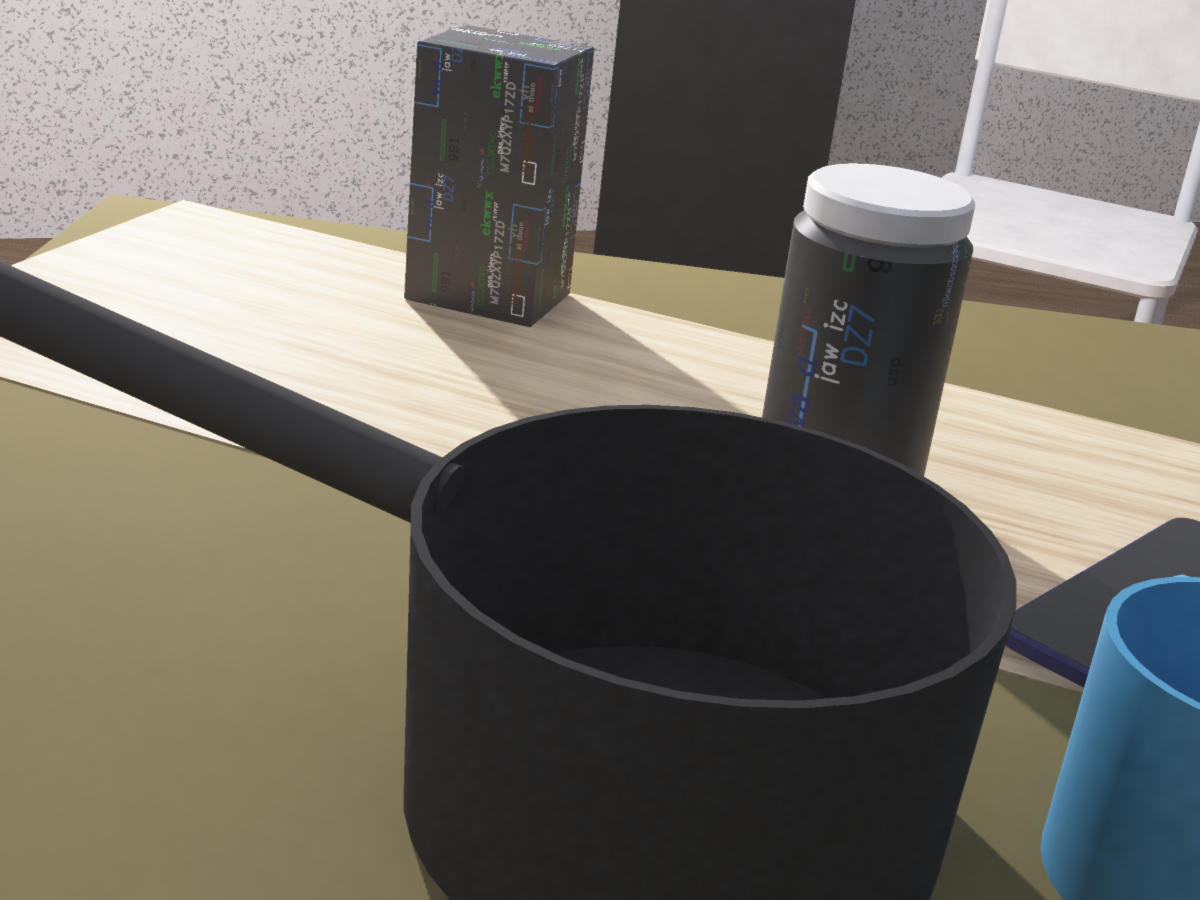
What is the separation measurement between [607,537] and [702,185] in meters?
2.806

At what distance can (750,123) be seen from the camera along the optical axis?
3.197 meters

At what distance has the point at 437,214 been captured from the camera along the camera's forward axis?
811 millimetres

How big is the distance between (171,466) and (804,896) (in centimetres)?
35.4

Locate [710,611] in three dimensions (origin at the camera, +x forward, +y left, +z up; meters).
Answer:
(0.540, -0.039, -0.056)

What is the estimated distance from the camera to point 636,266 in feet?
3.053

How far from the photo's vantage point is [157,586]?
0.556 metres

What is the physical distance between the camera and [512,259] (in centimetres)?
80.7

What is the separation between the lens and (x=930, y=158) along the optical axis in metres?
4.000

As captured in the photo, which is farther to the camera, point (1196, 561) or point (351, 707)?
point (1196, 561)

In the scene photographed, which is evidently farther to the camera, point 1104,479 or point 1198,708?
point 1104,479

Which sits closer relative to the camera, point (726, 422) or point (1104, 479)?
point (726, 422)

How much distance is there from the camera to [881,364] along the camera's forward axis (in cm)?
61.8

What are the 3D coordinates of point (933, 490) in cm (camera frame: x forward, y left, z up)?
(47.6, -10.3, -1.2)

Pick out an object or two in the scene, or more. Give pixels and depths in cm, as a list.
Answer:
- jar (871, 307): 60.8 cm
- pot (647, 597): 53.8 cm

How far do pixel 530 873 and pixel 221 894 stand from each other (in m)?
0.088

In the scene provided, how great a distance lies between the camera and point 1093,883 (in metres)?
0.441

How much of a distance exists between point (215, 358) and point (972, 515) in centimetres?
23.4
